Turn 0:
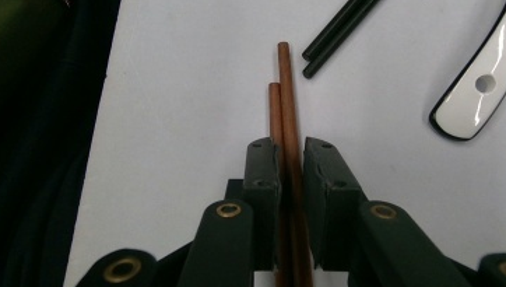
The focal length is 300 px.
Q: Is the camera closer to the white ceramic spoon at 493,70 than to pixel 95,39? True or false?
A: true
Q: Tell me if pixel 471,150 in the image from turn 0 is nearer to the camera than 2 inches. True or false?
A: false
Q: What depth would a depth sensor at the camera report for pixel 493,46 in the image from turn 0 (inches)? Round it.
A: 4 inches or so.
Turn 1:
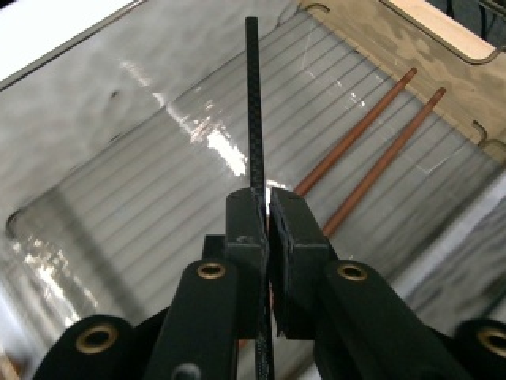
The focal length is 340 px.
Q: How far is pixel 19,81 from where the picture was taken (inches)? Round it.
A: That's 5 inches.
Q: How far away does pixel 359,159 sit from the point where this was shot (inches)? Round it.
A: Looks like 8 inches.
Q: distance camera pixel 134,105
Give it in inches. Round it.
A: Roughly 8 inches.
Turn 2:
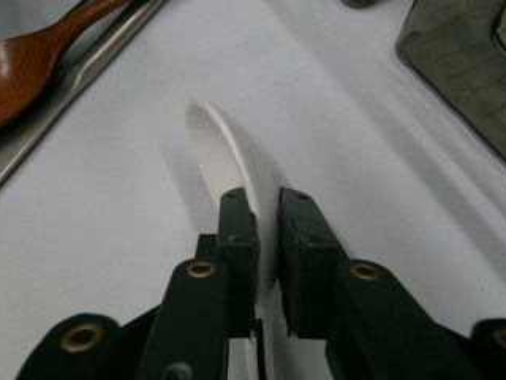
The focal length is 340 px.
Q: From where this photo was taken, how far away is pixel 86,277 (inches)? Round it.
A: Somewhere near 4 inches.
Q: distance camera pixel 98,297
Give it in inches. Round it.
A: Roughly 4 inches.
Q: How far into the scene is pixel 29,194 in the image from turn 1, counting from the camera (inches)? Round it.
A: It's roughly 7 inches from the lens.
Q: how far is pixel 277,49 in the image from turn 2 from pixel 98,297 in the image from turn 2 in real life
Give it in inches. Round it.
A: Approximately 5 inches.
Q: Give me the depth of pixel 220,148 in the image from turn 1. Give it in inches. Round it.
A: That's 8 inches.
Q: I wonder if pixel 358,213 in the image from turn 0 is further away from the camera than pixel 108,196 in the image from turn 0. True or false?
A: false
